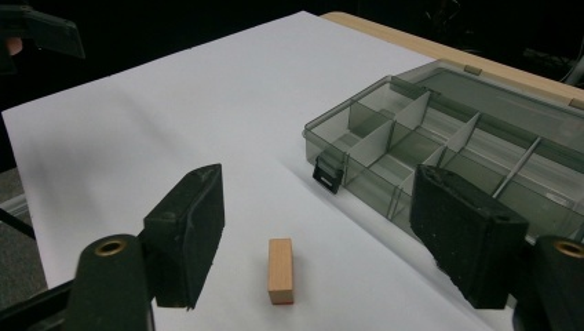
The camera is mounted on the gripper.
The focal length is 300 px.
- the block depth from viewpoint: 18.6 cm
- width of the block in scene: 1.5 cm
